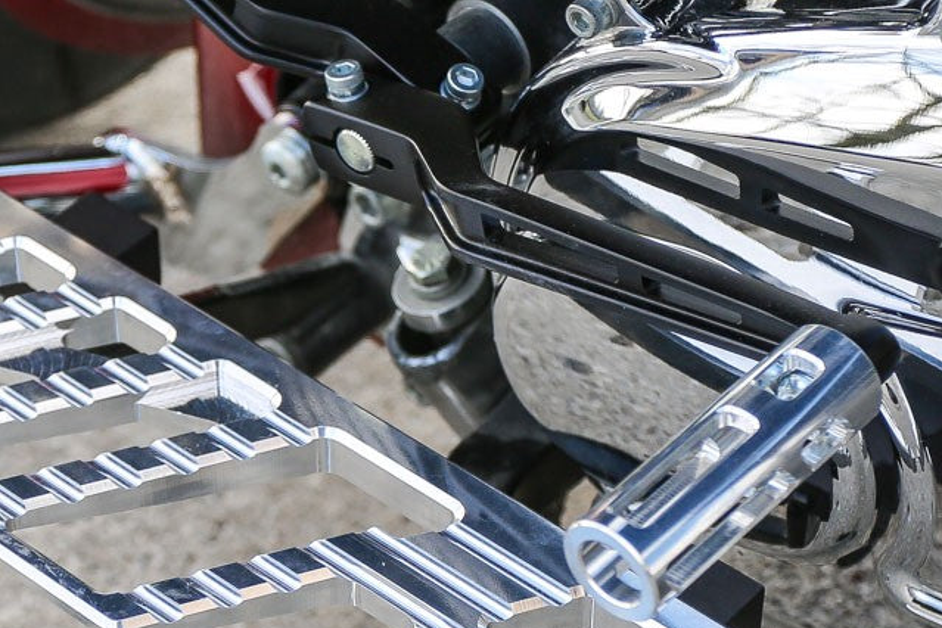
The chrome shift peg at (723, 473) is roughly 3 cm across.
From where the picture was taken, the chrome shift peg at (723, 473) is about 77 cm away.
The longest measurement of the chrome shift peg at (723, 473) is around 8 cm.
